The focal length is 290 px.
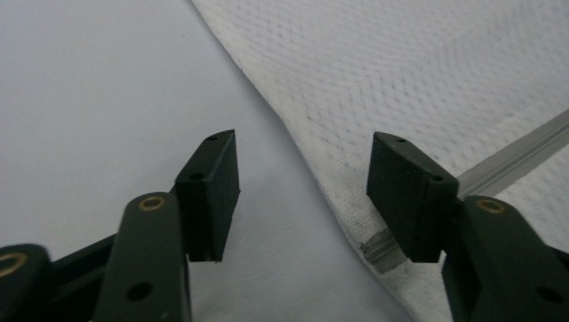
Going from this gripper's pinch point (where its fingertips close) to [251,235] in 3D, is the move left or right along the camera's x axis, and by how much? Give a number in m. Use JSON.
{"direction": "left", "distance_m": 0.023}

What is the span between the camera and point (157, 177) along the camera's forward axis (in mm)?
125

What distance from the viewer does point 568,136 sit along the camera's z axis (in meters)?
0.133

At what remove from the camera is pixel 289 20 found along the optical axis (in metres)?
0.172

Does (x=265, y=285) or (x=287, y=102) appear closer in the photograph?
(x=265, y=285)

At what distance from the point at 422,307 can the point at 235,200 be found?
0.074m

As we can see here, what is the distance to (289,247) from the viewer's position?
112 mm

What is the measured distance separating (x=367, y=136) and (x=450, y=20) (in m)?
0.110

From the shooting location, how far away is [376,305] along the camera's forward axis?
0.103m

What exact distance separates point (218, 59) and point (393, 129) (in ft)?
0.326

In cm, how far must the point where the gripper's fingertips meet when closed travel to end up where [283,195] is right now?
1.7

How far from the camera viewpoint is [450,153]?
0.116m

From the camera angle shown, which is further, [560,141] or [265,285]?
[560,141]

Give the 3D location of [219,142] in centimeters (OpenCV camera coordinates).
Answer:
(-2.1, -0.6, 9.4)

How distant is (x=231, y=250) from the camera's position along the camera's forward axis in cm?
11.2

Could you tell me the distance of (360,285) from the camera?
0.349 feet

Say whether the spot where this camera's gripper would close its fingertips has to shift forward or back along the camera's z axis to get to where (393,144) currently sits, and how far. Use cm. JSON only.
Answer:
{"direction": "back", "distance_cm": 2.1}

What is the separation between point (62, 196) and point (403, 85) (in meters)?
0.163

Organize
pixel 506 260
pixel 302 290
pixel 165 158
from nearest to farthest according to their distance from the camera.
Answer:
pixel 506 260
pixel 302 290
pixel 165 158

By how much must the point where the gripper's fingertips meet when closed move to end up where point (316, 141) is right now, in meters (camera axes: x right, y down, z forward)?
(0.004, -0.015, 0.018)

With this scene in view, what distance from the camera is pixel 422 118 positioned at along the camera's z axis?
0.137 meters

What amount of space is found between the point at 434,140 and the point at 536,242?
7.0cm

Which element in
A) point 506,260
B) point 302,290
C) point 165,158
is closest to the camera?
point 506,260

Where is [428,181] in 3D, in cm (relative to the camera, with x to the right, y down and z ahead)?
(3.7, 0.5, 7.3)

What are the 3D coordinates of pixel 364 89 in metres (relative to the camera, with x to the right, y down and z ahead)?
(0.040, -0.035, 0.144)

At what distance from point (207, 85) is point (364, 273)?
115 mm

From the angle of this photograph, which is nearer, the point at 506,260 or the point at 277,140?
the point at 506,260
